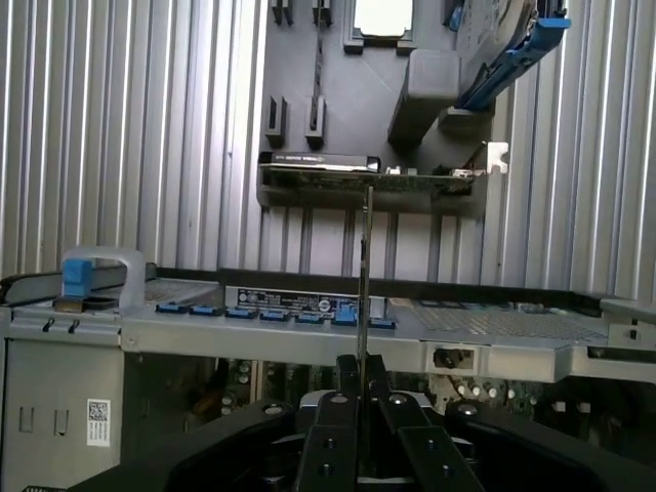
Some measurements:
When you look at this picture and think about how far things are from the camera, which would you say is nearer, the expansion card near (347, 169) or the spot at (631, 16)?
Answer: the expansion card near (347, 169)
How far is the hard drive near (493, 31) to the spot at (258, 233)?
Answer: 9.6 inches
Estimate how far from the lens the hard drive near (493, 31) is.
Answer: 10.2 inches
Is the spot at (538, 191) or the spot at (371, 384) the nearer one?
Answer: the spot at (371, 384)
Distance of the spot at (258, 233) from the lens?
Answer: 14.9 inches
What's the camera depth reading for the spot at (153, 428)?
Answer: 10.1 inches
